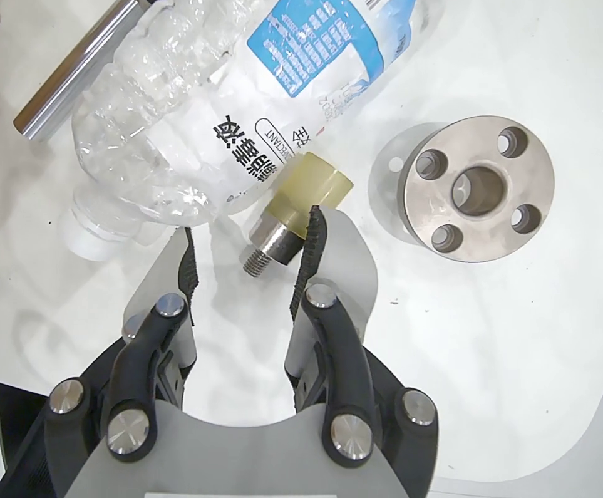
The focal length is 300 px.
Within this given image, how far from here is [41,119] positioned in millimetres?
124

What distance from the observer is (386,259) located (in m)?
0.160

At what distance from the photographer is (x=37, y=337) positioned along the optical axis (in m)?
0.167

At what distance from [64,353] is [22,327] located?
33 mm

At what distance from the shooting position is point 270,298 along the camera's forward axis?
0.167 metres

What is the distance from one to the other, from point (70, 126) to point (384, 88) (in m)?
0.166

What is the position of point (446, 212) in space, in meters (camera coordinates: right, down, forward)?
(0.058, -0.015, 0.129)

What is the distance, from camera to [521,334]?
17.0 centimetres

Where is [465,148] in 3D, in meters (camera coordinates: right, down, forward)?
(0.064, -0.039, 0.123)

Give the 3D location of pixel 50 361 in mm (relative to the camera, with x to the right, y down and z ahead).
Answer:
(-162, 75, 171)

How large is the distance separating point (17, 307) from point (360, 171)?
222 mm

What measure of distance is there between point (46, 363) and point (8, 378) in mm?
36

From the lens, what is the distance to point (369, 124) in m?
0.144

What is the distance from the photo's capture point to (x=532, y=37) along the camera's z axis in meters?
0.137

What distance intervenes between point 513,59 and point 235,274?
17.2 centimetres

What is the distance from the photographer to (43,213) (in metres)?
0.151

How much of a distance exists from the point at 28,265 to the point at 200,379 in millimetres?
126

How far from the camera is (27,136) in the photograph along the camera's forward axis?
4.94 inches
